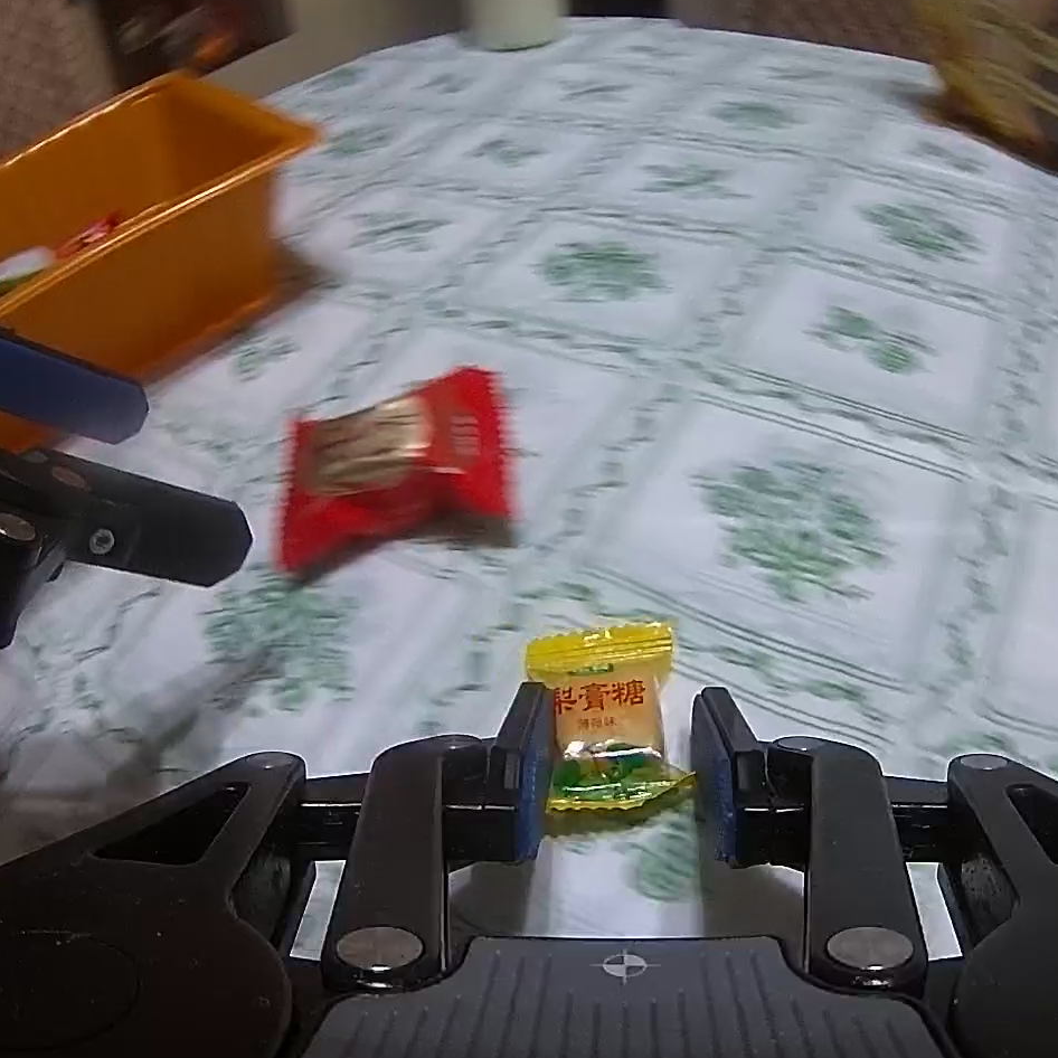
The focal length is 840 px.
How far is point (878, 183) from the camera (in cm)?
34.3
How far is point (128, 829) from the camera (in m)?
0.07
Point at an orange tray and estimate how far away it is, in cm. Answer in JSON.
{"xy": [180, 153], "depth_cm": 35.9}
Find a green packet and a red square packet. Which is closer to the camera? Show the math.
Green packet: at (610, 673), depth: about 14.9 cm
Red square packet: at (416, 456), depth: about 20.1 cm
Comparison: 14.9 < 20.1
Closer to the camera: green packet
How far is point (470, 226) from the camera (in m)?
0.33
